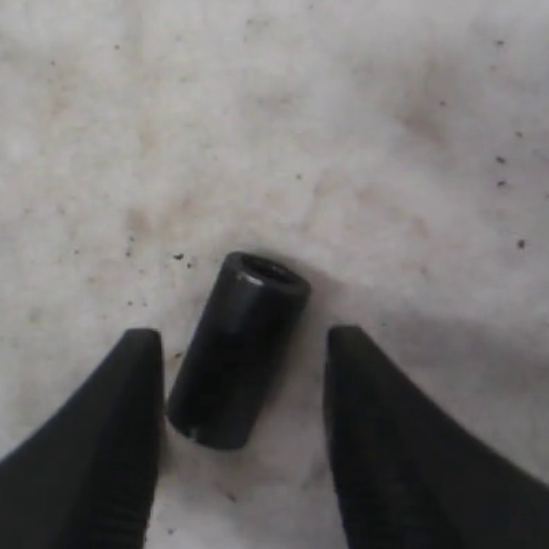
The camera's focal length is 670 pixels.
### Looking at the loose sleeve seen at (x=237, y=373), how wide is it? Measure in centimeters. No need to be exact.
Around 2 cm.

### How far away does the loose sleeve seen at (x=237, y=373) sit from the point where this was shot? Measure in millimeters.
Around 127 mm.

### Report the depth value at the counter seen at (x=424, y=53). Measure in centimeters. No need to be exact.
Around 13 cm.

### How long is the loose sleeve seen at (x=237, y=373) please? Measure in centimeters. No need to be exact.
Around 4 cm.

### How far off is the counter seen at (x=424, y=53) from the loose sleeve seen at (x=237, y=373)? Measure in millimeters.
Around 70 mm.

